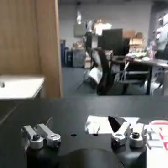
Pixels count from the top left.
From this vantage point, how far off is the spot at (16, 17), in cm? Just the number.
129.4
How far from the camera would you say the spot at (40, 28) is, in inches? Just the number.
50.6
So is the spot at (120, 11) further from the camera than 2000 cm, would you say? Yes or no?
No.
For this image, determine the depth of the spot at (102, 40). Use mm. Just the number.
2443
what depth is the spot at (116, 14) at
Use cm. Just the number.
693.6
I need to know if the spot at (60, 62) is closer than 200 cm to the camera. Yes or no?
Yes.
